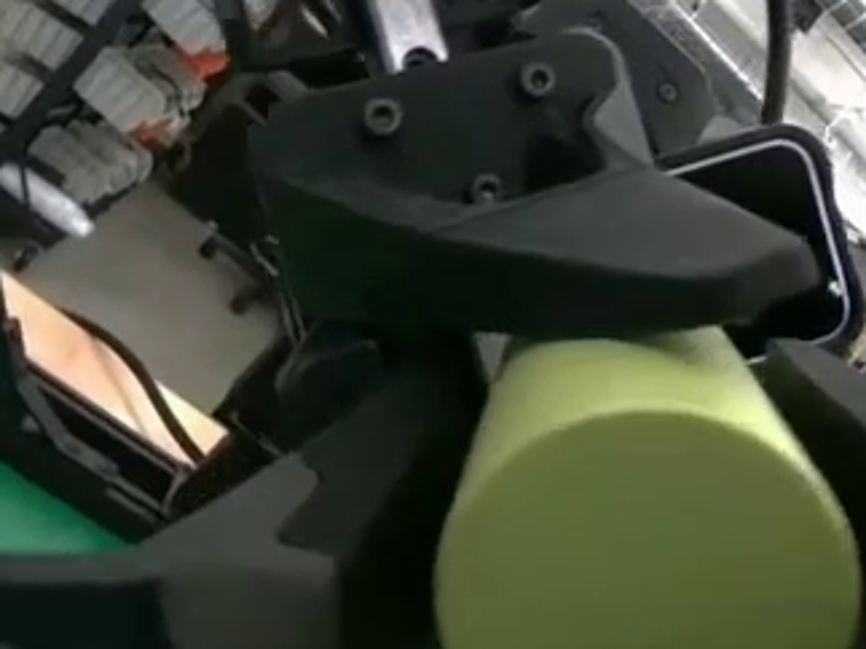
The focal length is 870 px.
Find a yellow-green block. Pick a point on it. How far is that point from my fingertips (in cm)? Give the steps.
Where the fingertips would meet: pixel (611, 377), depth ≈ 10.9 cm
Yellow-green block: pixel (647, 561), depth ≈ 6.2 cm
Forward = object depth - fingertip depth = 6.2 - 10.9 = -4.7 cm
Right of the fingertips ≈ -0.2 cm
Down from the fingertips ≈ 0.5 cm
Straight-line distance = √(forward² + right² + down²) = √((-4.7)² + (-0.2)² + 0.5²) = 4.7 cm
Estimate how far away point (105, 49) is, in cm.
241.9
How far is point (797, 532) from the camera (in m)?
0.063
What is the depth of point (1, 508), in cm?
42.9
